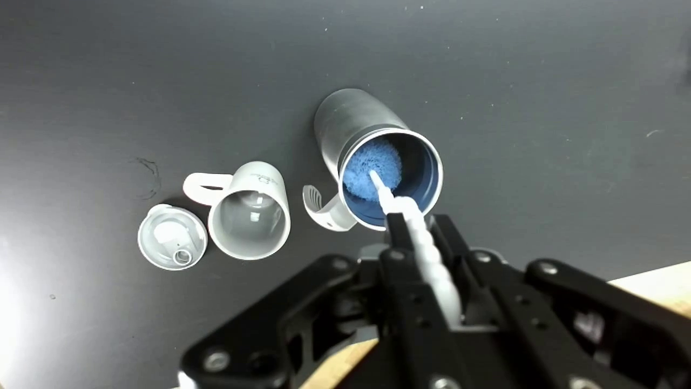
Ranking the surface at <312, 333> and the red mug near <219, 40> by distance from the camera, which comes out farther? There isn't a red mug in this view.
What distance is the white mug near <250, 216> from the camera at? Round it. 0.51 m
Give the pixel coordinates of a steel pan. I can't answer that: there isn't a steel pan in the photo.
